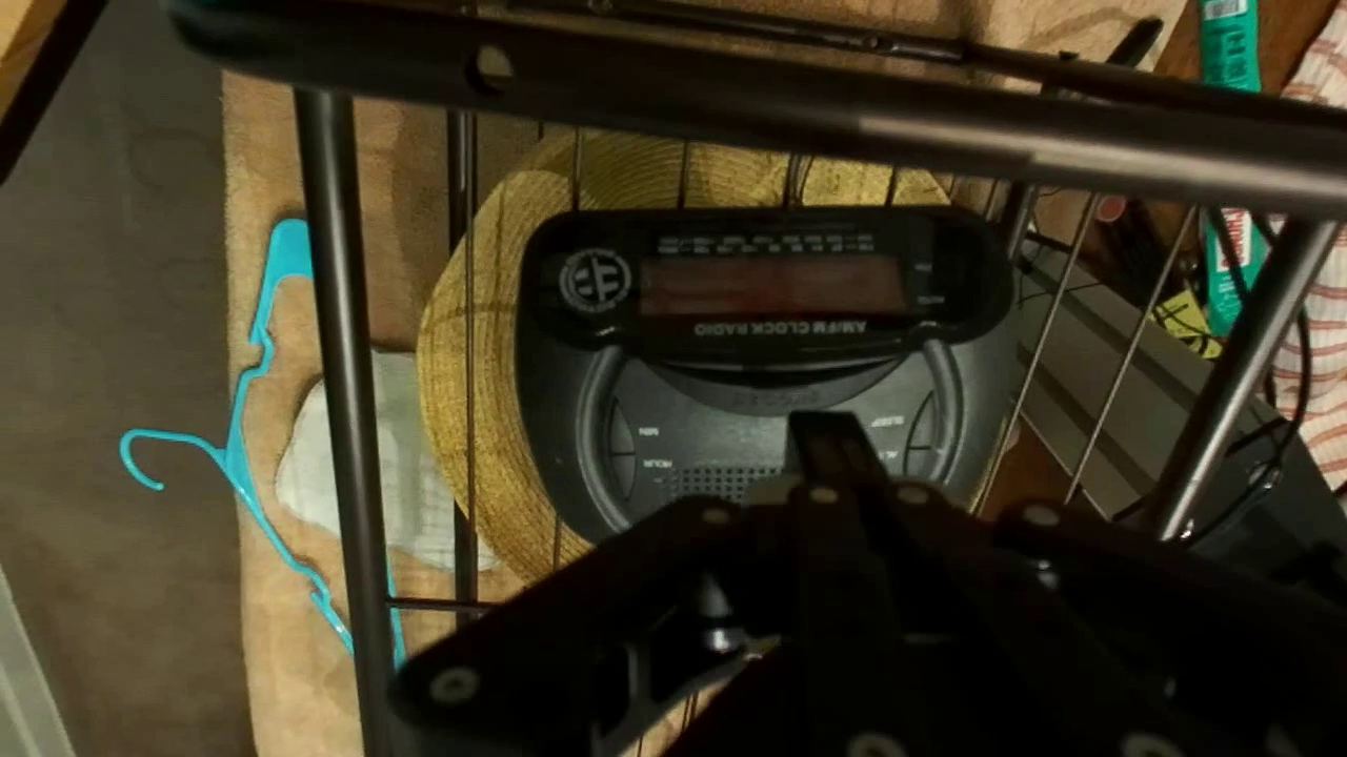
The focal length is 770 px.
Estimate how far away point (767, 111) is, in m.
0.129
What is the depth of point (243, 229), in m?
0.539
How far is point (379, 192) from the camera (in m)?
0.529
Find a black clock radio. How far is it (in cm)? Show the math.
Location: (712, 319)
Edge pixels: (518, 380), (1014, 348)
Span in pixels = sqrt((1014 - 518)^2 + (380 - 348)^2) = 497 px
True span ≈ 13.3 cm
Depth = focal length * true span / span in pixels = 770 * 13.3 / 497 = 20.6 cm
